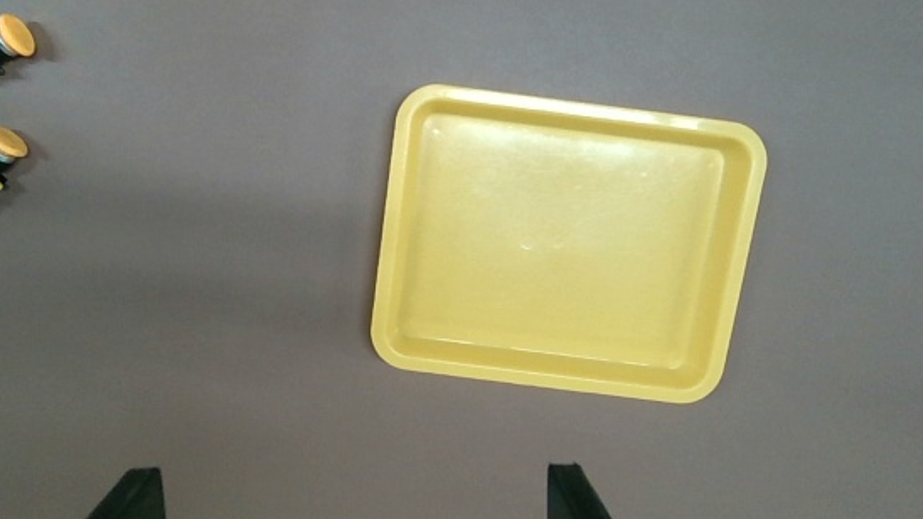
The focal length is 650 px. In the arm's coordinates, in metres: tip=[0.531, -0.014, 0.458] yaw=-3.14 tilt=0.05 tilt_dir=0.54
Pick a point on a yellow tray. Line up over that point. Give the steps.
Yellow tray: pixel (393, 238)
Spot straight below the gripper: (404, 236)
Gap right in the image ~ -0.011 m
Gap up in the image ~ -0.001 m
Image right, in the arm's axes = (cos(yaw), sin(yaw)) = (cos(-3.14), sin(-3.14)) = (-1.000, -0.002)
Image up, in the arm's axes = (-sin(yaw), cos(yaw)) = (0.002, -1.000)
Move = gap right * image right + gap up * image up = -0.011 * (-1.000, -0.002) + (-0.001) * (0.002, -1.000) = (0.011, 0.001) m
New position = tip + move = (0.531, -0.014) + (0.011, 0.001) = (0.542, -0.013) m
Distance to move = sqrt(0.011**2 + 0.001**2) = 0.011 m
Lined up before moving (within 0.02 m)? 0.011 < 0.02, so yes
